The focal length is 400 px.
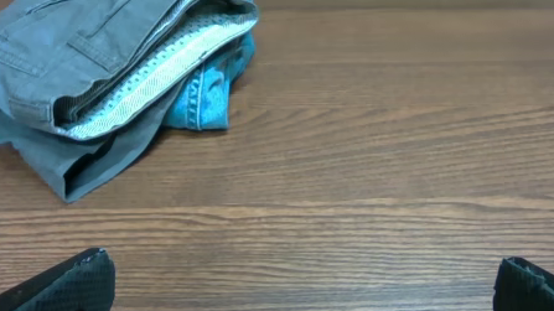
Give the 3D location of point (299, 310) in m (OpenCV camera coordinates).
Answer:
(0.014, 0.096, 0.255)

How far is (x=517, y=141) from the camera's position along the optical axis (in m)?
0.358

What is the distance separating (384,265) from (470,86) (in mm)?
259

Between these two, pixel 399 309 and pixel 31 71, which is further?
pixel 31 71

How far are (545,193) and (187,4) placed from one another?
0.338 m

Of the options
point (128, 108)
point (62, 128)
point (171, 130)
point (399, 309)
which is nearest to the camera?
point (399, 309)

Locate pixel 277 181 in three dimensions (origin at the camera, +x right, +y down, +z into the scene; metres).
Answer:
(0.001, 0.021, 0.336)

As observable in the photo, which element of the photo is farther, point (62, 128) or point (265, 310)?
point (62, 128)

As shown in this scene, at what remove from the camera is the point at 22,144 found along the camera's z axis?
0.322m

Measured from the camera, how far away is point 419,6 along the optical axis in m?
0.591

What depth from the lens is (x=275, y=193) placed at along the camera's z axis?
1.068 ft

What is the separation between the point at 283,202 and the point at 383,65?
0.793 ft

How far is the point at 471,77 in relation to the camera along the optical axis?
1.448ft

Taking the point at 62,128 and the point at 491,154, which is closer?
the point at 62,128

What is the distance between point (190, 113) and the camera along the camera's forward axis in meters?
0.367

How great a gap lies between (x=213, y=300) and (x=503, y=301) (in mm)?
203

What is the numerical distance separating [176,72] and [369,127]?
0.185 meters

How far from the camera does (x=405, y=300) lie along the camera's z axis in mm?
255

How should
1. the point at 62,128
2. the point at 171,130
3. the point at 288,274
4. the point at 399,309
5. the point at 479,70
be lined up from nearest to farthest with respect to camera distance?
the point at 399,309 < the point at 288,274 < the point at 62,128 < the point at 171,130 < the point at 479,70

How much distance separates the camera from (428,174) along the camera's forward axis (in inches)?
13.16

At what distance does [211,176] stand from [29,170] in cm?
15.6

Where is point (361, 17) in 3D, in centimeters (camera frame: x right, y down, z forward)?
(12.4, -20.1, 56.9)

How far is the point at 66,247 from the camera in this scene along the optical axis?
29.7cm
